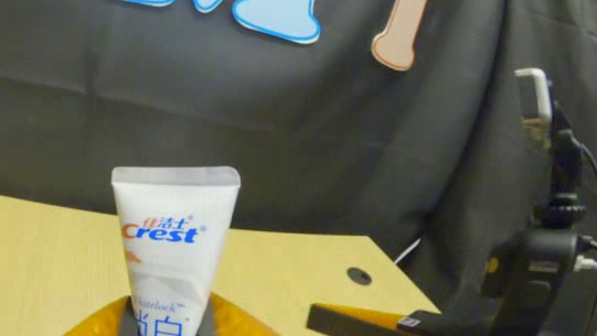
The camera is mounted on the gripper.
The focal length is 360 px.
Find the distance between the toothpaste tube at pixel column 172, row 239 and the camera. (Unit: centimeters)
About 8.9 cm.
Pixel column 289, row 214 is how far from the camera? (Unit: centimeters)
Close to 82.7 cm.
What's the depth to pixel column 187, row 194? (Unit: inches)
3.4 in or so.
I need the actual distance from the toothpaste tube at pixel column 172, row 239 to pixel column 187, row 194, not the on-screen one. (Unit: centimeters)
Just about 1.6 cm.
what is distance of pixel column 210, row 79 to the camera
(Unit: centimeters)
Roughly 62.2 cm.
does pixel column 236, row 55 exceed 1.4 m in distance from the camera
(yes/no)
no
